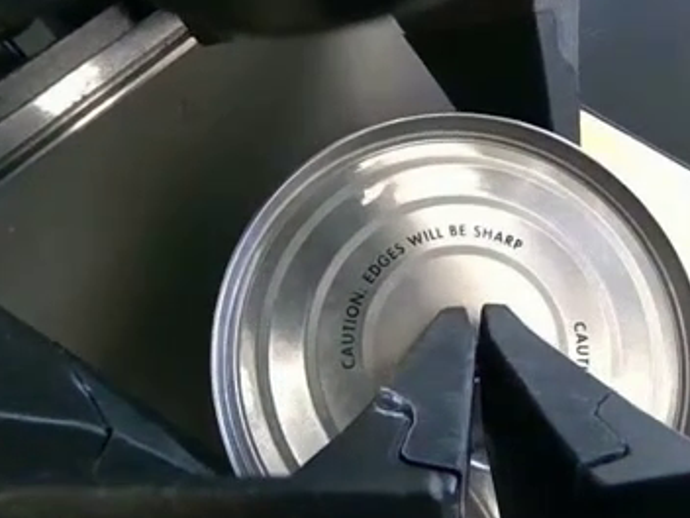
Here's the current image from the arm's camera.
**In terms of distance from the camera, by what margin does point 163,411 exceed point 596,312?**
55 mm

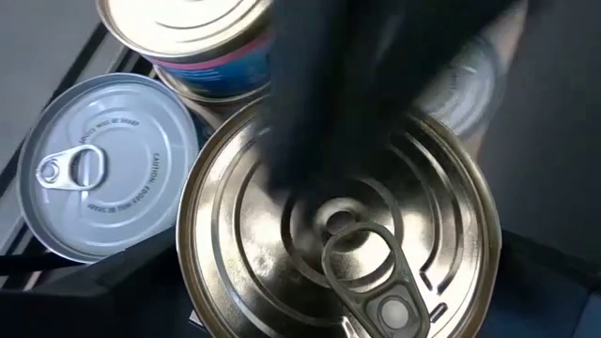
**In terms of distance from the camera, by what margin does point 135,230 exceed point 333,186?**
45 mm

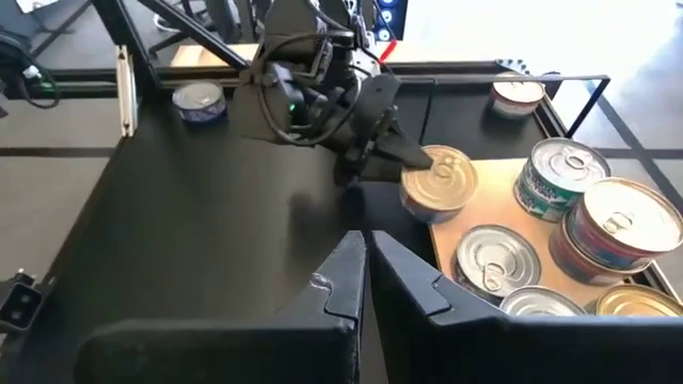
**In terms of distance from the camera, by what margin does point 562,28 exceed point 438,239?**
2043 mm

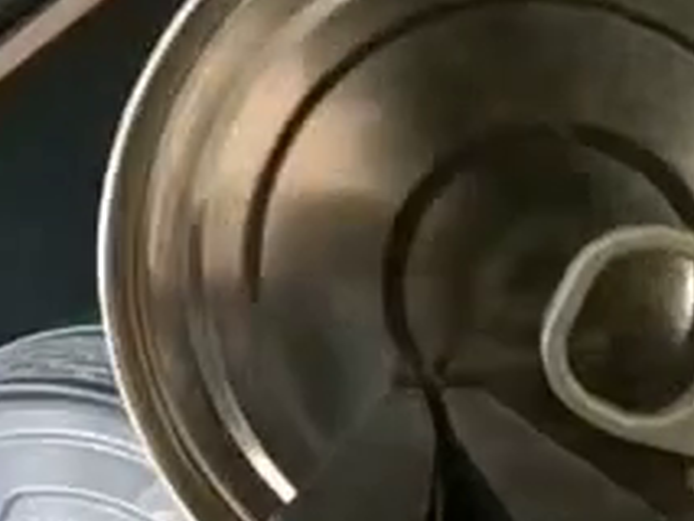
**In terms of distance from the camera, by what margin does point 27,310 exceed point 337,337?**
122 mm

